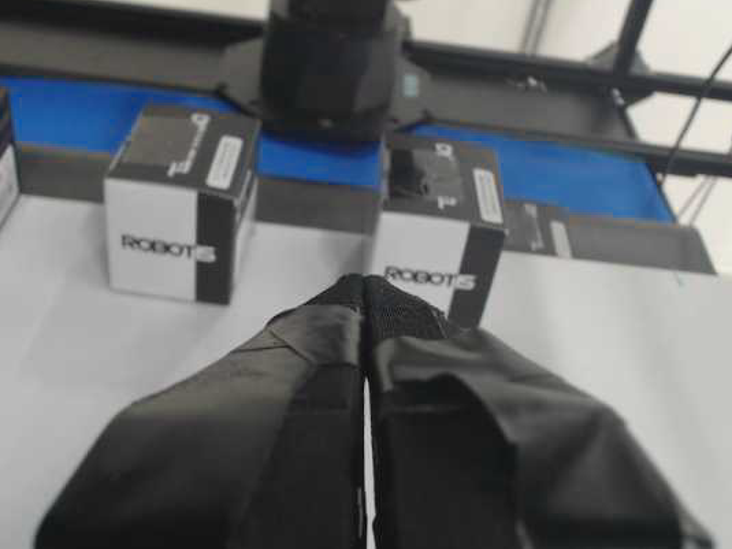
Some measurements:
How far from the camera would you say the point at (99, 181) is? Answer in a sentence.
The point at (99, 181) has a depth from the camera of 0.583 m.
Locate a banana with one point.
This photo doesn't show any banana.
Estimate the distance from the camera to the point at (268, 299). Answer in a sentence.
The camera's distance to the point at (268, 299) comes out to 0.360 m.
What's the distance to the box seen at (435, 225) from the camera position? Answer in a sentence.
Judging by eye, the box seen at (435, 225) is 0.328 m from the camera.
